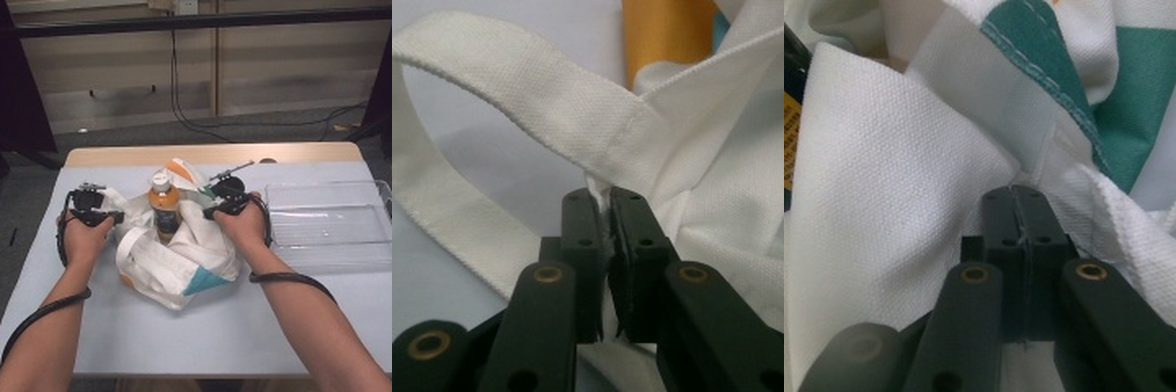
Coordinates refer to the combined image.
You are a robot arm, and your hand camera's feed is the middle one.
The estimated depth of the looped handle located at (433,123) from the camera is 0.14 metres.
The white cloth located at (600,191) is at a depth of 0.09 metres.
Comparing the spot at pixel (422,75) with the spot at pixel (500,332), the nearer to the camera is the spot at pixel (500,332).
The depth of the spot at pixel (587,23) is 0.18 metres.
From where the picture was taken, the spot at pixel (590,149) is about 0.08 metres away.
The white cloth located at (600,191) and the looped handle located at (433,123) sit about 0.09 metres from each other.
